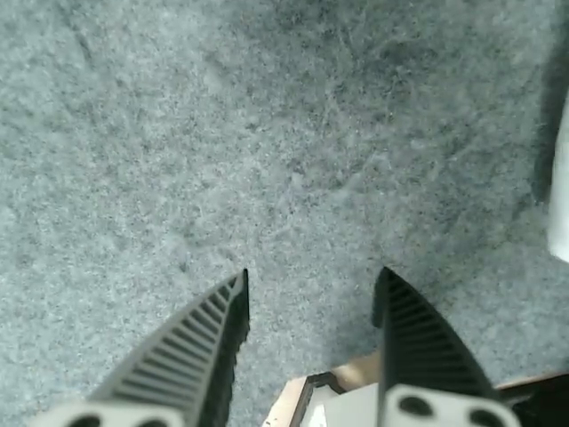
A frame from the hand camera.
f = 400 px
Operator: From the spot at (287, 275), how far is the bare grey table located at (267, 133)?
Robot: 75 mm.
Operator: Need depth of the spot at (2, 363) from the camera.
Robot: 232 mm.
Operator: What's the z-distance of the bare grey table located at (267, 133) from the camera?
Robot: 184 mm.
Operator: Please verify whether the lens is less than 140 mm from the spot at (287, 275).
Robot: No.
